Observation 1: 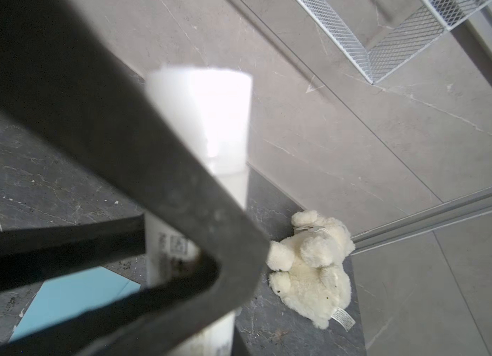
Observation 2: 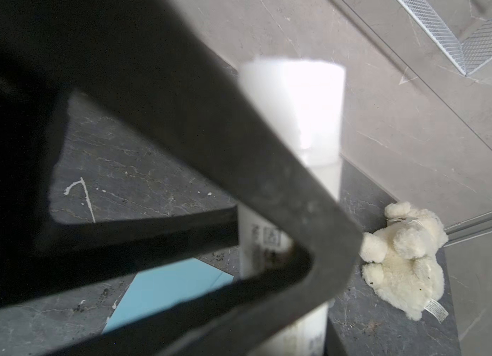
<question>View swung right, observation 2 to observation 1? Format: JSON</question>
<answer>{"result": "yes"}</answer>
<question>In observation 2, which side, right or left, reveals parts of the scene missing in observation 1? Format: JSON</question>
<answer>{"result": "left"}</answer>
